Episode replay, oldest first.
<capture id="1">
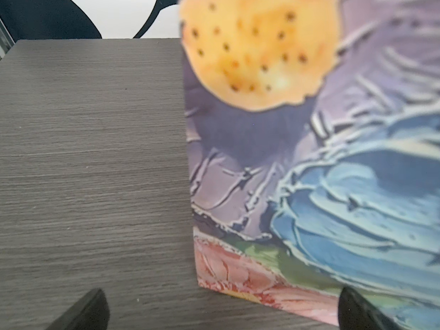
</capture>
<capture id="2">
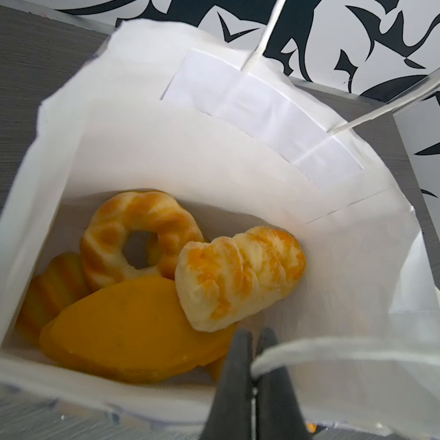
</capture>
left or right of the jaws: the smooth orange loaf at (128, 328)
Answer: left
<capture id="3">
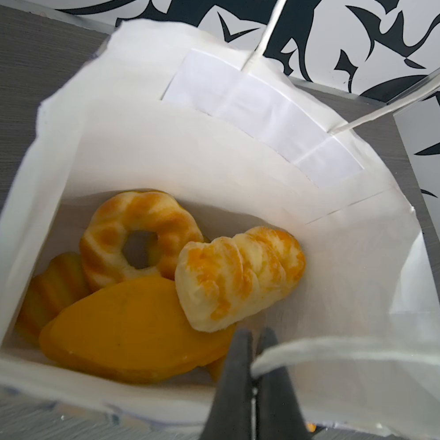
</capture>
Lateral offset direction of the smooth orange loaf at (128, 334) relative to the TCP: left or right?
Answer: left
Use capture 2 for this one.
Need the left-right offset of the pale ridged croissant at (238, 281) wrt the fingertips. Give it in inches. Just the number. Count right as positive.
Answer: -0.2
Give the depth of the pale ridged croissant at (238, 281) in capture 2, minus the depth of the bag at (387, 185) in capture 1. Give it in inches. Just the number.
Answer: 5.6
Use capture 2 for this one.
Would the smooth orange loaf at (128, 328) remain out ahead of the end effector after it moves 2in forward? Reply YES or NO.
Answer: YES
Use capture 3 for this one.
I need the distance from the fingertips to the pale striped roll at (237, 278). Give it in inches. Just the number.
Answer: 4.6
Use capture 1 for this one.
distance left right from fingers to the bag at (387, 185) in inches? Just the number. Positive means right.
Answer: 2.0
